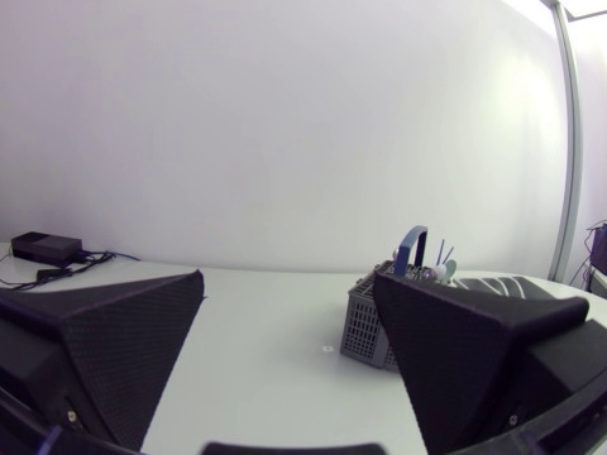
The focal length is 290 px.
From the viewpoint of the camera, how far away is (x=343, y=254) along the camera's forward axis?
854mm

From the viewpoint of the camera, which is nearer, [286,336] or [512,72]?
[286,336]

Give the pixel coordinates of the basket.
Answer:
[374, 331]

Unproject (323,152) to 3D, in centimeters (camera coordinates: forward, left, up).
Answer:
(77.6, -5.5, 20.8)

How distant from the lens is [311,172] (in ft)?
2.571

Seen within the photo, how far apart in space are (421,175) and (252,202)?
1.724ft

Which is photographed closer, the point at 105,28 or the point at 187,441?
the point at 187,441

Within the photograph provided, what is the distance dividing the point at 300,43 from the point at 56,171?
0.859 m

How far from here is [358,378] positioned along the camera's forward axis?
393 millimetres

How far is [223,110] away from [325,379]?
67.8 cm

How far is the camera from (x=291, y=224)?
0.808 meters

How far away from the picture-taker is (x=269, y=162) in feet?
2.489

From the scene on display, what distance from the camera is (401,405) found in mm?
330

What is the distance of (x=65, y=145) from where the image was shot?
63.6cm

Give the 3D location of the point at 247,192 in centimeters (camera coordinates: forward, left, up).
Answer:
(76.9, 15.4, 9.4)

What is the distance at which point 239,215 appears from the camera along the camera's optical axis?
2.555 feet

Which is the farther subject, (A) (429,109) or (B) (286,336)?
(A) (429,109)

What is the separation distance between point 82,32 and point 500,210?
1.634 metres
